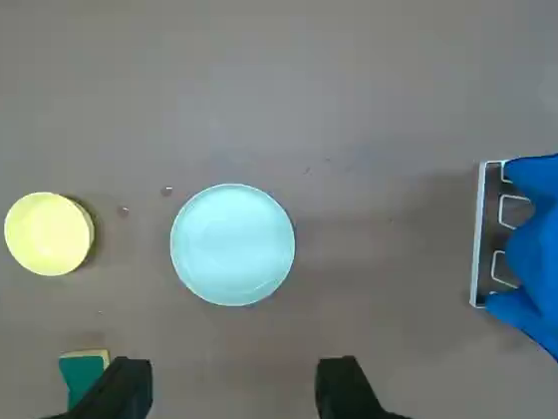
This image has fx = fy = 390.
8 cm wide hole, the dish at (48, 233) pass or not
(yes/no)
no
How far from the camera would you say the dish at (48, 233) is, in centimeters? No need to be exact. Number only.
57
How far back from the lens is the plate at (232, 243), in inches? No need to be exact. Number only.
23
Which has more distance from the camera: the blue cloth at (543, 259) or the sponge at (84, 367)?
sponge
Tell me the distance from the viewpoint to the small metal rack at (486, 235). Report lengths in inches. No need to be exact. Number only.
23
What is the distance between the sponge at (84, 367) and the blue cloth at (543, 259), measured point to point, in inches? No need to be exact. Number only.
25
